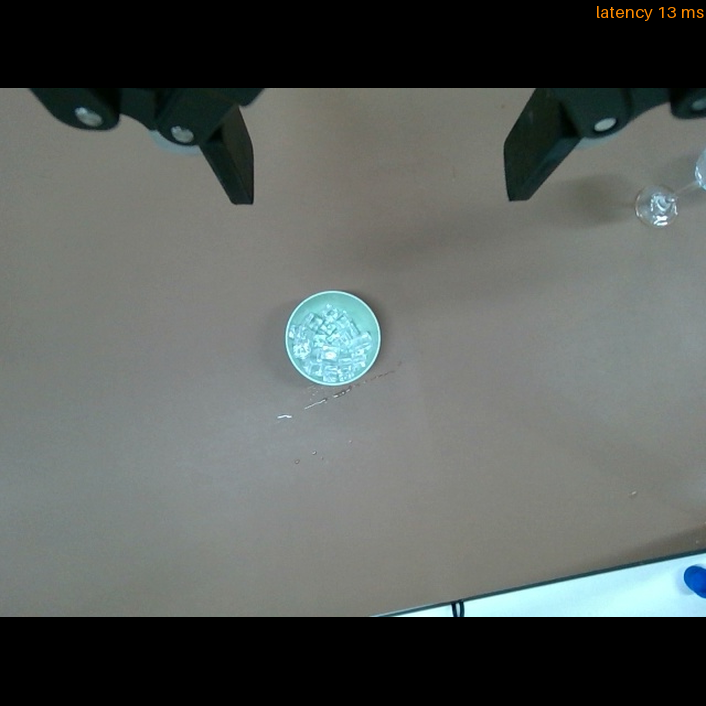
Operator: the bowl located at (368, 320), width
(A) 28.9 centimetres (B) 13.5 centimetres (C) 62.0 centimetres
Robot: B
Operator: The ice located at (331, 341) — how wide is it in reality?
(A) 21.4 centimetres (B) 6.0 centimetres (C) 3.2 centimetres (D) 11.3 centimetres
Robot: D
